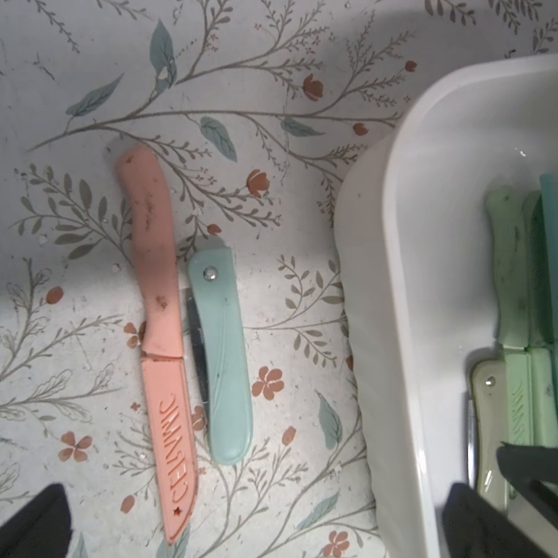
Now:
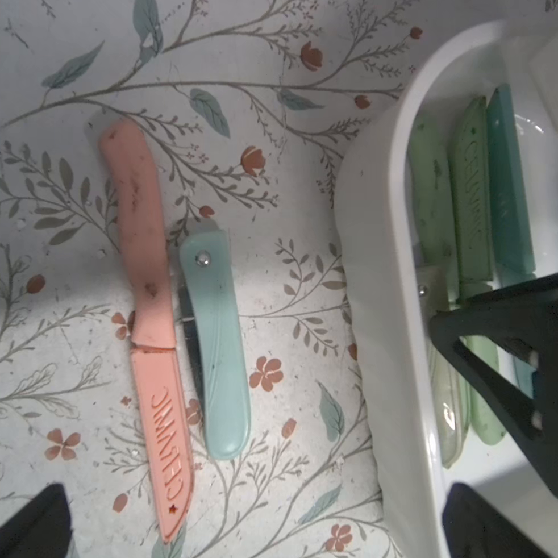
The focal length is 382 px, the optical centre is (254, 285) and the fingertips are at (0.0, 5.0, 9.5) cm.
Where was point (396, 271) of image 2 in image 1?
[389, 288]
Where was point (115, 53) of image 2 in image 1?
[132, 84]
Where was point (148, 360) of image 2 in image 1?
[157, 368]
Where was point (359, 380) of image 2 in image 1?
[356, 391]
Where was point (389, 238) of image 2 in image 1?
[383, 256]
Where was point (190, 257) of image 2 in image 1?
[198, 272]
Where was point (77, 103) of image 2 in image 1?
[97, 130]
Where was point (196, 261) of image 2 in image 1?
[204, 276]
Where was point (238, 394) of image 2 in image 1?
[241, 402]
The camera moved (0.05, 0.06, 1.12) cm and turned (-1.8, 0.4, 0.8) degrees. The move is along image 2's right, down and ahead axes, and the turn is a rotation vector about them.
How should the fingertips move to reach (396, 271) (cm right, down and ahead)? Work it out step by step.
In image 1: (389, 288)
Lens distortion: small
Without the rotation = (389, 288) rotated by (1.8, -0.4, -0.8) degrees = (386, 274)
Parallax in x = 386 - 396 = -10 px
Pixels from centre = 386 - 254 = 132 px
Depth = (focal length · move right - pixels from centre · move ahead) / parallax = (382 · 0.05 - 132 · 1.12) / (-10) = (19.1 - 147.84) / (-10) = -128.74 / (-10) = 12.9 cm
Right of the camera = (x - centre x) · depth / focal length = (396 - 254) · 12.9 / 382 = 4.8 cm
Down from the camera = (y - centre y) · depth / focal length = (271 - 285) · 12.9 / 382 = -0.5 cm
From the fingertips = (right, down, depth) - fingertips = (4.8, -0.5, 12.9) - (0.0, 5.0, 9.5) = (4.8, -5.5, 3.4) cm
Is that point where the fingertips would close? no
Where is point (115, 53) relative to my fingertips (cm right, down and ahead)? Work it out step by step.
In image 1: (132, 84)
Lens distortion: small
Without the rotation = (132, 84) rotated by (1.8, -0.4, -0.8) degrees = (124, 70)
Parallax in y = 70 - 53 = 17 px
Pixels from centre = 70 - 285 = -215 px
Depth = (focal length · move down - pixels from centre · move ahead) / parallax = (382 · 0.06 - (-215) · 1.12) / 17 = (22.92 - (-240.8)) / 17 = 263.72 / 17 = 15.5 cm
Right of the camera ≈ -5.7 cm
Down from the camera ≈ -8.9 cm
From the fingertips = (right, down, depth) - fingertips = (-5.7, -8.9, 15.5) - (0.0, 5.0, 9.5) = (-5.7, -13.9, 6.0) cm
Is that point where the fingertips would close? no
